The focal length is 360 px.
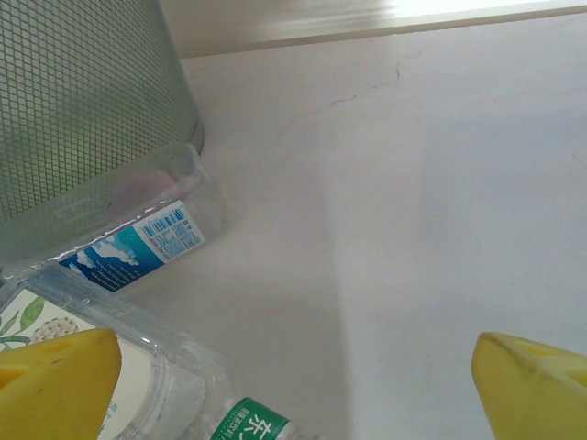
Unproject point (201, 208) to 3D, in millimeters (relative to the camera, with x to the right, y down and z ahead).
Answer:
(-51, -6, 203)

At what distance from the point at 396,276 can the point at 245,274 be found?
3.32 inches

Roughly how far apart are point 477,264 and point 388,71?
8.27 inches

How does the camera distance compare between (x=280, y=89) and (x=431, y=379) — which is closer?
(x=431, y=379)

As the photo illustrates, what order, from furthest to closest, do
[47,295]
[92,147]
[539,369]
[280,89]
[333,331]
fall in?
[280,89]
[92,147]
[333,331]
[47,295]
[539,369]

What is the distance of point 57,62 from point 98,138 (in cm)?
4.4

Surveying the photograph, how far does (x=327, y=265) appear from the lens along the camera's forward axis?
0.203m

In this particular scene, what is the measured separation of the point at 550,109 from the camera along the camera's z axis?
0.252m

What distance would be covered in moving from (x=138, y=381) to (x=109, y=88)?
160 mm

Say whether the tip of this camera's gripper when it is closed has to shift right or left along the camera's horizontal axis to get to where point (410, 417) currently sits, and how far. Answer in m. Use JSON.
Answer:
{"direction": "right", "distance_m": 0.048}

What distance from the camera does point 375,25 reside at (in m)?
0.388

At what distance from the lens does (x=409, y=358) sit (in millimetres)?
162

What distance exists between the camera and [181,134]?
0.264 metres

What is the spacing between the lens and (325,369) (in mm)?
166

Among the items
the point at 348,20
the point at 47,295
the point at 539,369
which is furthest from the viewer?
the point at 348,20

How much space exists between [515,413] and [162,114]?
9.50 inches

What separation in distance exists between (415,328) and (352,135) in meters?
0.156

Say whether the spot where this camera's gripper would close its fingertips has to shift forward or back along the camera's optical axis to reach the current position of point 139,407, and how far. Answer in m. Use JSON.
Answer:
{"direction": "forward", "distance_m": 0.020}

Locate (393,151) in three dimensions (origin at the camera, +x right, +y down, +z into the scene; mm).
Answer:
(71, -48, 254)

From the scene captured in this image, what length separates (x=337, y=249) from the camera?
8.22 inches

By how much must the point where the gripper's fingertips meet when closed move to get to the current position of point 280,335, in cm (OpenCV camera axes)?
(-0.7, 2.4, 8.7)

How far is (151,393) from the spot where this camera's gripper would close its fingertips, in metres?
0.057

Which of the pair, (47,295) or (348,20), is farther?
(348,20)

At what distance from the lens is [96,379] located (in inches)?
3.33

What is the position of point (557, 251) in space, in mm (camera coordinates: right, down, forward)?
(135, 16, 182)

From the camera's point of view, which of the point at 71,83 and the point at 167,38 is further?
the point at 167,38

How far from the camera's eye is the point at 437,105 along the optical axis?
0.278 metres
